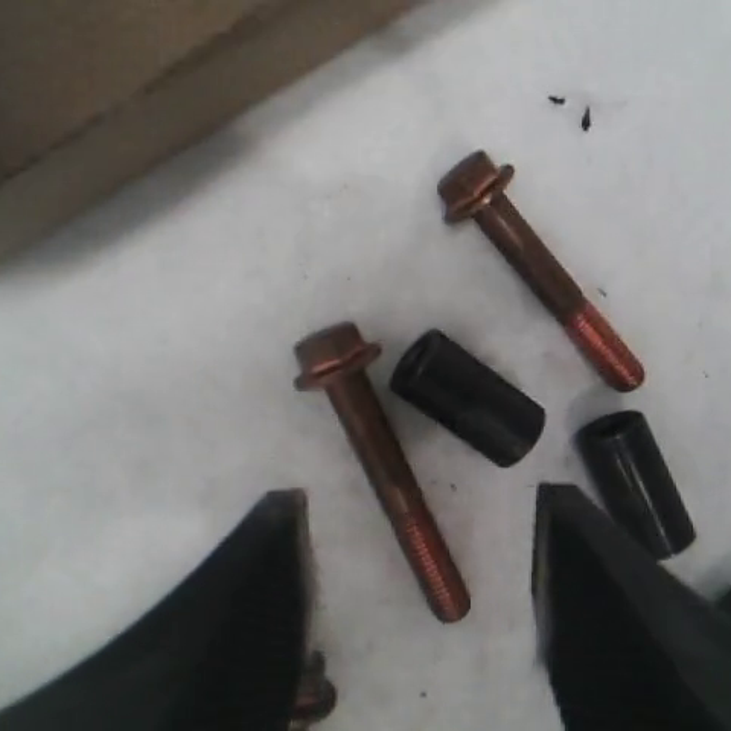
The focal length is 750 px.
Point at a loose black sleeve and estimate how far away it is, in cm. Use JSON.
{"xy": [469, 399], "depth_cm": 17.0}
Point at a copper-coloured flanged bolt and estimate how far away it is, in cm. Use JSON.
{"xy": [379, 465], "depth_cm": 16.9}
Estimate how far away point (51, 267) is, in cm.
15.4
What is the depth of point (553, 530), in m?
0.104
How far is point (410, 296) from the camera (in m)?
0.180
